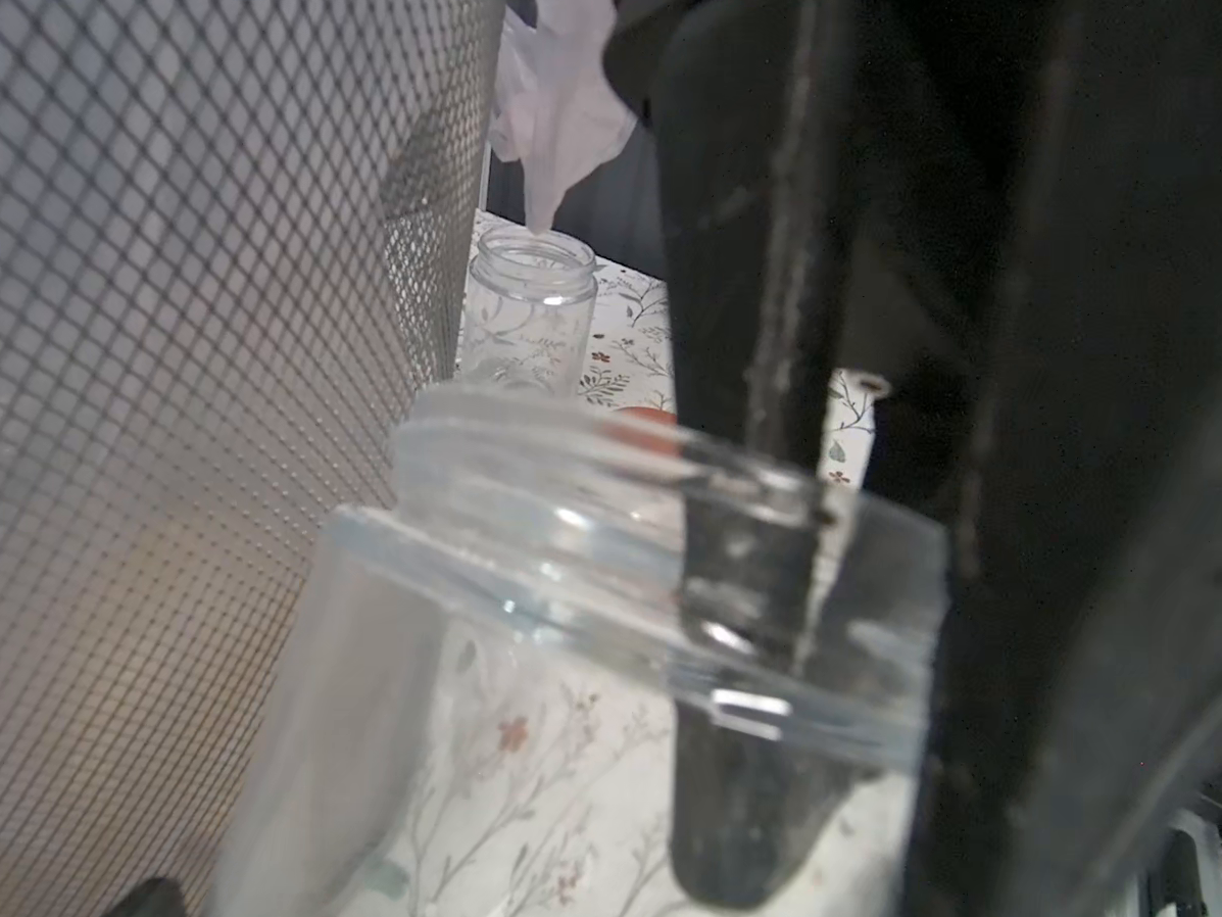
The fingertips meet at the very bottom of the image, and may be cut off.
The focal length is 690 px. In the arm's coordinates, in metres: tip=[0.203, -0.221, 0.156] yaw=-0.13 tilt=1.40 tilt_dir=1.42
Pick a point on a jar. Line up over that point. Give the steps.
Jar: at (531, 277)
Going straight down, the gripper lands at: (528, 912)
Offset right in the image ≈ 0.007 m
Offset up in the image ≈ 0.394 m
Image right, in the arm's axes = (cos(yaw), sin(yaw)) = (cos(-0.13), sin(-0.13)) = (0.992, -0.130)
Image up, in the arm's axes = (-sin(yaw), cos(yaw)) = (0.130, 0.992)
Move = offset right × image right + offset up × image up = 0.007 × (0.992, -0.130) + 0.394 × (0.130, 0.992) = (0.058, 0.390) m
Target = tip + move = (0.203, -0.221) + (0.058, 0.390) = (0.261, 0.169) m
Distance to move = √(0.058² + 0.390²) = 0.394 m
Already lined up (within 0.02 m)? 0.394 ≥ 0.02, so no
